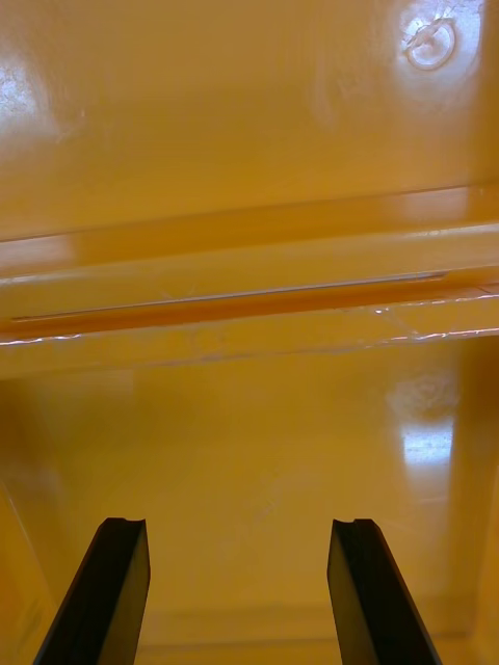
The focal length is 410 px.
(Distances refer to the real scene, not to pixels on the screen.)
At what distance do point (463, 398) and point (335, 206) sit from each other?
0.129m

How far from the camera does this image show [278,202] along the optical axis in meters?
0.185

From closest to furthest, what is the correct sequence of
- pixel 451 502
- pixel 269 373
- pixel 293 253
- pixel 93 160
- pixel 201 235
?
pixel 293 253, pixel 201 235, pixel 93 160, pixel 269 373, pixel 451 502

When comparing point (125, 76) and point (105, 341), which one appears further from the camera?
point (125, 76)

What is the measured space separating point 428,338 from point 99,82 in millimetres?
164

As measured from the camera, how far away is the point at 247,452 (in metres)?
0.238

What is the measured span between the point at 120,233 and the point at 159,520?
0.590 feet

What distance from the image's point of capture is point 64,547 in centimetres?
27.0

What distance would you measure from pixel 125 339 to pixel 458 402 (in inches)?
7.24

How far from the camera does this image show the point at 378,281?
133mm

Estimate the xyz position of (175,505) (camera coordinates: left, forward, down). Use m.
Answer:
(0.041, 0.254, 0.108)

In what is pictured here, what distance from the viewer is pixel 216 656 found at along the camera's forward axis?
0.990 feet

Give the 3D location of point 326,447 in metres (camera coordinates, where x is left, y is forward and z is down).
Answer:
(-0.050, 0.236, 0.066)

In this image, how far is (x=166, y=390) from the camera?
22.3 centimetres

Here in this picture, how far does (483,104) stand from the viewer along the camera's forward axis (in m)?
0.170

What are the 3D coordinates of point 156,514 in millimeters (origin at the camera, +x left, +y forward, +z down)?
(53, 257, 115)

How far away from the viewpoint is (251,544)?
266mm

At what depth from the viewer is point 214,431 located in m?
0.233

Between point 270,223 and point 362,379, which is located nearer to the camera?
point 270,223

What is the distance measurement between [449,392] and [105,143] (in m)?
0.212

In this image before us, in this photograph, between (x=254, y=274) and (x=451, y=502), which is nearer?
(x=254, y=274)

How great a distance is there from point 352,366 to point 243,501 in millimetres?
109

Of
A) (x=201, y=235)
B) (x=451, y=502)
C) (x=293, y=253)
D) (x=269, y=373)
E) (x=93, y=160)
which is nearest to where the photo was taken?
(x=293, y=253)
